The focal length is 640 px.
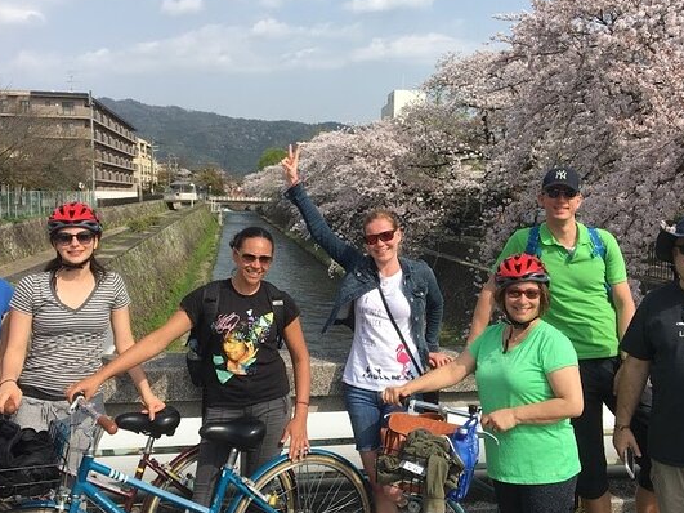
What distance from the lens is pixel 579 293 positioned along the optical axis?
10.7 feet

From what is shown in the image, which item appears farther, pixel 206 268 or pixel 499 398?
pixel 206 268

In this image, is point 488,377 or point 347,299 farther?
point 347,299

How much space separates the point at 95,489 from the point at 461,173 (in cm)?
1672

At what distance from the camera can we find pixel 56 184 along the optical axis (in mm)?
42388

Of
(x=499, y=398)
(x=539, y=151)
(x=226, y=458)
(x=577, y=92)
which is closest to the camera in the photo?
(x=499, y=398)

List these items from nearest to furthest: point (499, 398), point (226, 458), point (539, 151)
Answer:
point (499, 398)
point (226, 458)
point (539, 151)

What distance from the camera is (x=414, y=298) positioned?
3.30 metres

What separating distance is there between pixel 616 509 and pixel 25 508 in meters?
3.25

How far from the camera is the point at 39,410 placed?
304 cm

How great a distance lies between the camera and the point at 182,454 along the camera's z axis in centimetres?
340

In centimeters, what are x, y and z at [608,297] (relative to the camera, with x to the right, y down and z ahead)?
(138, 21, 332)

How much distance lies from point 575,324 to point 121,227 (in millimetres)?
37185

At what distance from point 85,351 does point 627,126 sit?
22.6 feet

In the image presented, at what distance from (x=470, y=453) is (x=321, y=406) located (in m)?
1.32

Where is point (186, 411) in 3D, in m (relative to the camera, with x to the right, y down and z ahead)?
(-0.90, 0.90, 3.76)

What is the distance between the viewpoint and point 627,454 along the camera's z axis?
122 inches

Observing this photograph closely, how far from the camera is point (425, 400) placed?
11.4ft

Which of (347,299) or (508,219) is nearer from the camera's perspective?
(347,299)

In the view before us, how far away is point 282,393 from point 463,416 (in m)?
0.90

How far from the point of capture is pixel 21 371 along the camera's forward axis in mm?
3038

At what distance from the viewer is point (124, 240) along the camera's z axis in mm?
23671

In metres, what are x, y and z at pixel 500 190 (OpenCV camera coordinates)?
(4.05, -1.69, 16.37)
